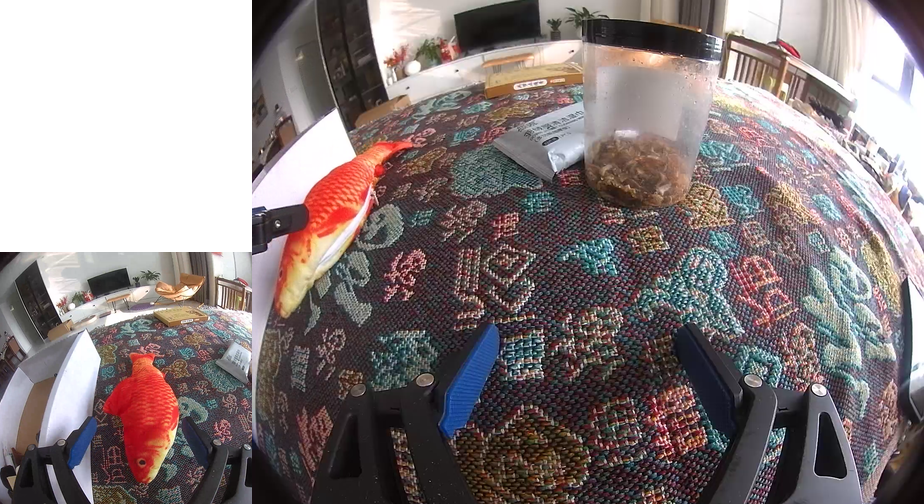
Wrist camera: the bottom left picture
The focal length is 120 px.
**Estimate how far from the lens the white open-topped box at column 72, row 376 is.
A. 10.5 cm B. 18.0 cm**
B

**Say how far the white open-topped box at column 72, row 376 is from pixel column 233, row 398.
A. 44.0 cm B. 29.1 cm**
B

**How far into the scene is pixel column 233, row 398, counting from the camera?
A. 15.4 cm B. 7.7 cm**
A

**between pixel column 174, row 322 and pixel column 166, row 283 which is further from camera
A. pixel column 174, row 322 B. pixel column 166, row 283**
B

